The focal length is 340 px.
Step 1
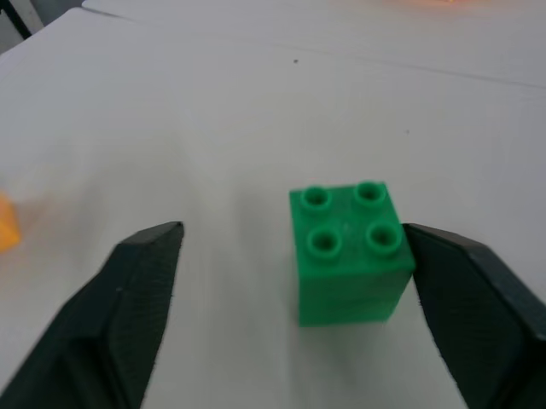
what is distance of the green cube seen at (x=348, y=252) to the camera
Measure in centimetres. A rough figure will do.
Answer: 9 cm
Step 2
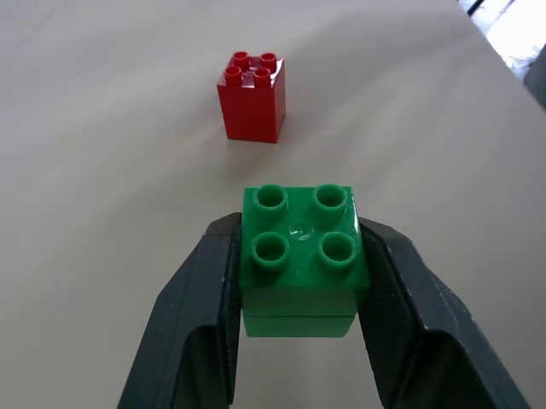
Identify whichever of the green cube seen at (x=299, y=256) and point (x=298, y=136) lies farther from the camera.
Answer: point (x=298, y=136)
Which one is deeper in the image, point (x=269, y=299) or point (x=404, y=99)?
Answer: point (x=404, y=99)
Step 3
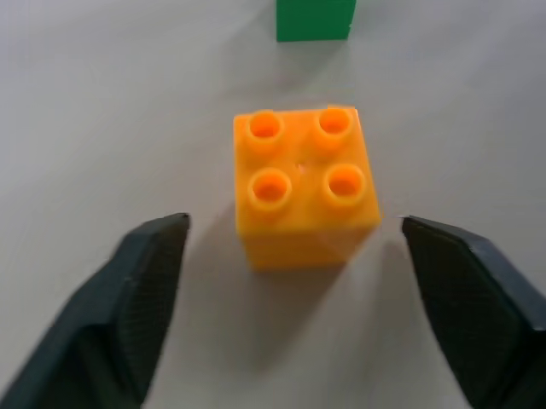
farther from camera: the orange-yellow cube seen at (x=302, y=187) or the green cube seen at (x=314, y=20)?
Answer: the green cube
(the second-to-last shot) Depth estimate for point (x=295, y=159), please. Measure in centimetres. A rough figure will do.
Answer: 20 cm
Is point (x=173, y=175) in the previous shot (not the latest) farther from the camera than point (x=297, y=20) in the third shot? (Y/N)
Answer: Y
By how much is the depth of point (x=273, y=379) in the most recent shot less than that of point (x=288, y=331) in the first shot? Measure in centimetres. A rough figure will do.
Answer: 3 cm
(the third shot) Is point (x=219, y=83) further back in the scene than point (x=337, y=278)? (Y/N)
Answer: Y
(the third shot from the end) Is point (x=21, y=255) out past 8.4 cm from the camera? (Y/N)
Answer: Y
